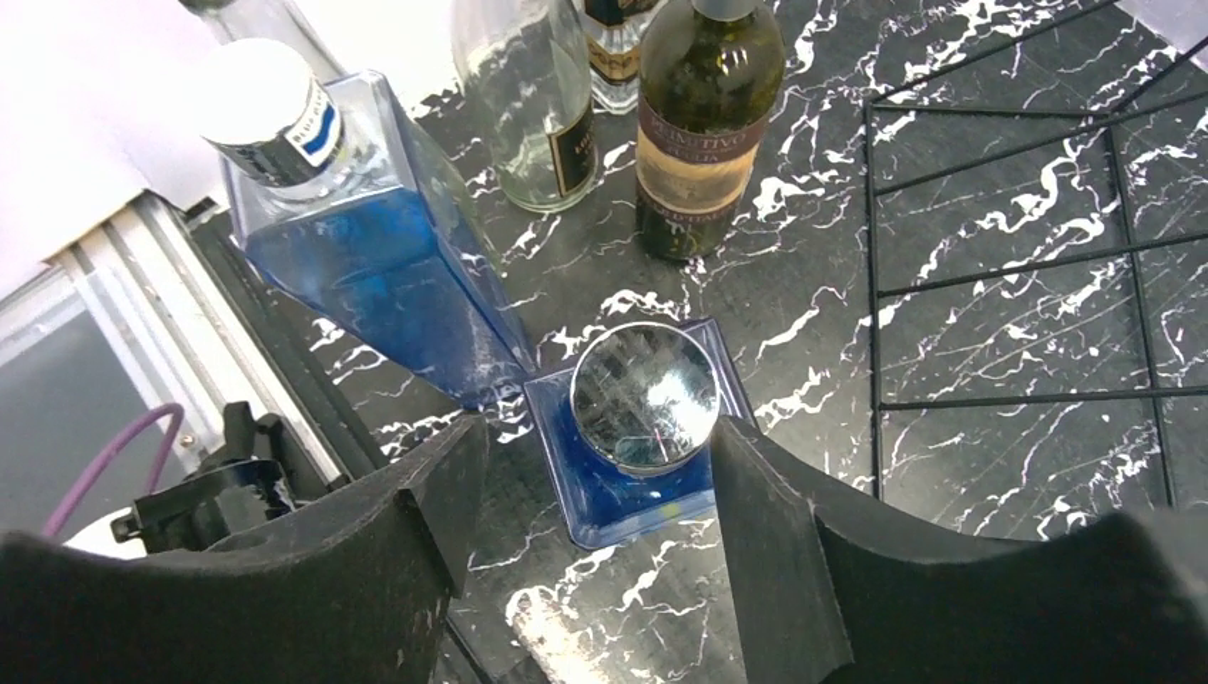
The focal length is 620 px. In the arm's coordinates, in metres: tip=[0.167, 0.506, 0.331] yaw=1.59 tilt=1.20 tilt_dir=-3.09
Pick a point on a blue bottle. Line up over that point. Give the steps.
Blue bottle: pixel (358, 234)
Going straight down, the gripper lands at: (597, 427)
Gap right in the picture ≈ -0.079 m
Gap up in the picture ≈ 0.070 m
Picture right, in the arm's axes = (cos(yaw), sin(yaw)) = (cos(1.59), sin(1.59)) = (-0.019, 1.000)
Picture up, in the arm's axes = (-sin(yaw), cos(yaw)) = (-1.000, -0.019)
Move = gap right * picture right + gap up * picture up = -0.079 * (-0.019, 1.000) + 0.070 * (-1.000, -0.019) = (-0.068, -0.080) m
New position = tip + move = (0.167, 0.506) + (-0.068, -0.080) = (0.099, 0.426) m
Length of the move = sqrt((-0.068)^2 + (-0.080)^2) = 0.105 m
Lined up to begin with (within 0.02 m)? 0.105 >= 0.02, so no
